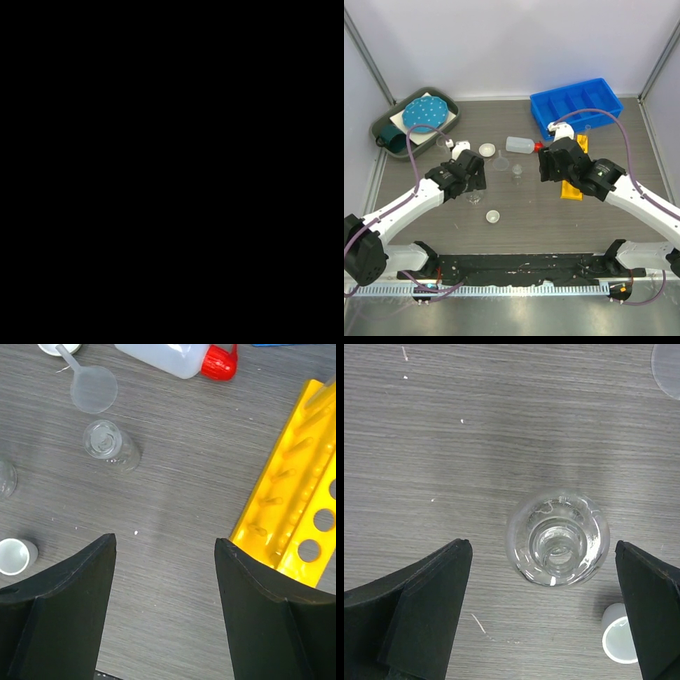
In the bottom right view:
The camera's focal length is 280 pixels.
[request] Lateral offset direction of the small white dish @ (620, 642) relative to the TCP: left or right? Reply in plain English.
[reply] The side of the gripper that the small white dish @ (620, 642) is on is the right.
